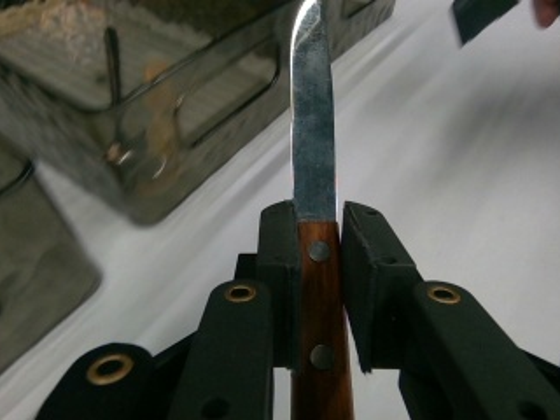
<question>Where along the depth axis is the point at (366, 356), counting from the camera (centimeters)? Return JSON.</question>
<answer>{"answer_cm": 7.8}</answer>
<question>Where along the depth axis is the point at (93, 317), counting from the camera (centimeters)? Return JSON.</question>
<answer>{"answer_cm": 17.2}</answer>
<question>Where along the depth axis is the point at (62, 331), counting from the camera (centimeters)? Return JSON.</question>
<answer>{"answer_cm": 16.7}</answer>
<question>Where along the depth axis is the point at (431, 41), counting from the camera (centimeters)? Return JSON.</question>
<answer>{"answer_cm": 33.6}</answer>
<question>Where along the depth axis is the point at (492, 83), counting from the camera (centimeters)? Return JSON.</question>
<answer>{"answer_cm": 30.0}</answer>
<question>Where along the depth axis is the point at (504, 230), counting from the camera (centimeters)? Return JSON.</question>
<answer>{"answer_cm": 21.1}</answer>
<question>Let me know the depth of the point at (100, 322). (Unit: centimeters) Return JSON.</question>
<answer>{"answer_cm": 17.0}</answer>
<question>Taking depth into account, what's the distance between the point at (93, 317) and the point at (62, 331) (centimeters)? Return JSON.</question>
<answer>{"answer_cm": 1.3}</answer>
